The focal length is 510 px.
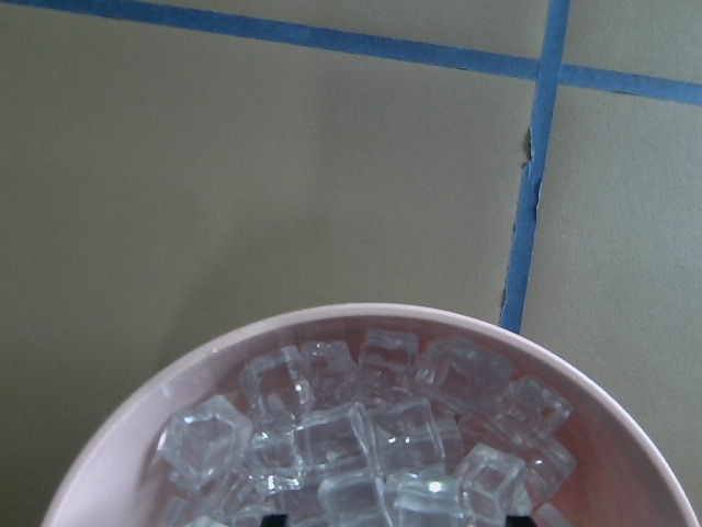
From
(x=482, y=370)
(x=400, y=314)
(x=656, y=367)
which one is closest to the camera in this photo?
(x=400, y=314)

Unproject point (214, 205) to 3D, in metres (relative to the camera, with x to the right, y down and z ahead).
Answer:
(-0.067, -0.027, 0.246)

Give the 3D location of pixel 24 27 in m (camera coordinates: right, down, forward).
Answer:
(-0.161, -0.115, 0.248)

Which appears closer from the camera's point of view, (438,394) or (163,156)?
(438,394)

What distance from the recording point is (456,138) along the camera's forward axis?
9.65 inches

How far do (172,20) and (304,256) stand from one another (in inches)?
5.20

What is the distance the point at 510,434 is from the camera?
0.18 m

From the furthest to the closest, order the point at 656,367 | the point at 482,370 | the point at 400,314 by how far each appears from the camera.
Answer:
the point at 656,367 → the point at 482,370 → the point at 400,314

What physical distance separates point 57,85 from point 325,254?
155mm

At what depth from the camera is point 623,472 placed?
162 mm

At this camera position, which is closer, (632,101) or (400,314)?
(400,314)

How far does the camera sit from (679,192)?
0.800ft

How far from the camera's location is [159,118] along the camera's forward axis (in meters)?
0.25

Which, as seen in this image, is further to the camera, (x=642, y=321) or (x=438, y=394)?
(x=642, y=321)

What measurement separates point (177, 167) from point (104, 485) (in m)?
0.14

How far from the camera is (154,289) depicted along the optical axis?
9.67 inches

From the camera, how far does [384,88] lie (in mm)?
246

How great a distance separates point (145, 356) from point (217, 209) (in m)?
0.08

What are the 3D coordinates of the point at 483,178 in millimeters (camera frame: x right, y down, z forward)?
(63, -40, 245)

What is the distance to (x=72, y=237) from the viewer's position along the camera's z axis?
0.808ft

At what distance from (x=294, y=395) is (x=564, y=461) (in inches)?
4.06

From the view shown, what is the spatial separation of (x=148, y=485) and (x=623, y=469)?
0.17 m

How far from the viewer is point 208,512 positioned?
0.627 ft
